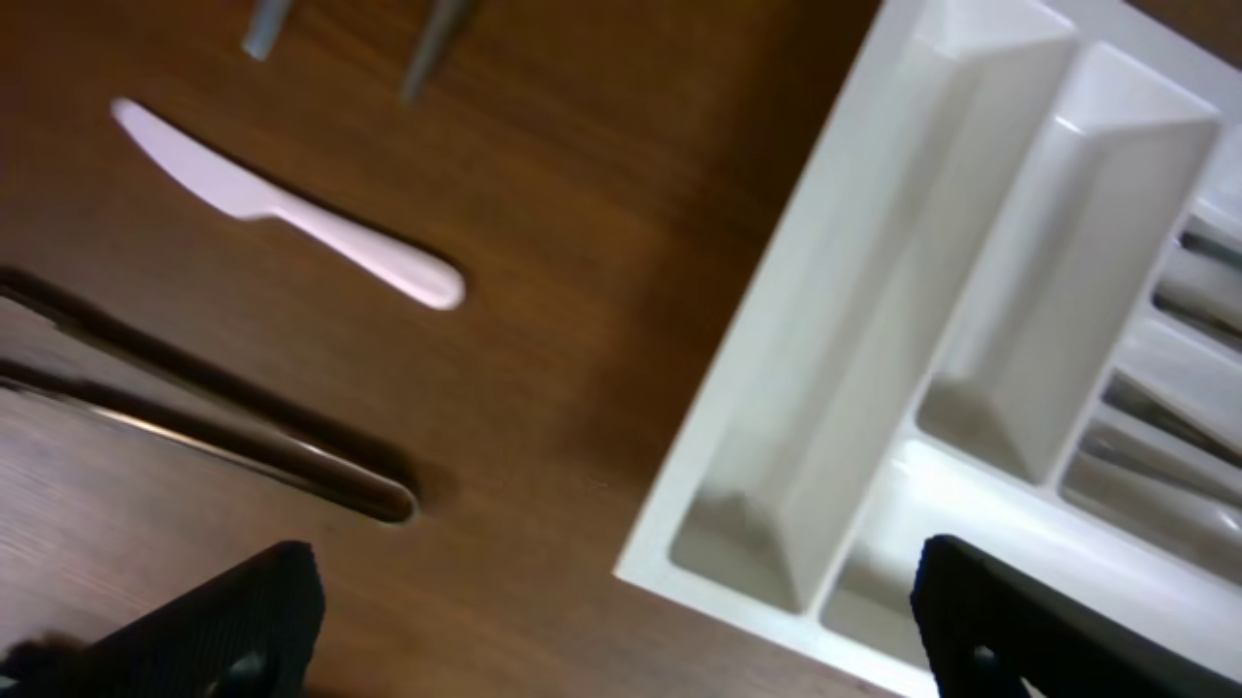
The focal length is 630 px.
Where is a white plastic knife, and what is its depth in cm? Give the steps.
Position in the image: (247, 196)
Edges: (127, 131), (461, 301)
Size in pixels = sqrt((461 - 127)^2 + (301 - 131)^2) = 375 px
Physical size ≈ 16.8 cm
Distance = focal length * physical size / size in pixels = 630 * 16.8 / 375 = 28.2 cm
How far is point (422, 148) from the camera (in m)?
0.300
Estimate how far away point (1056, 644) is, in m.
0.066
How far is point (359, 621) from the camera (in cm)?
31.1
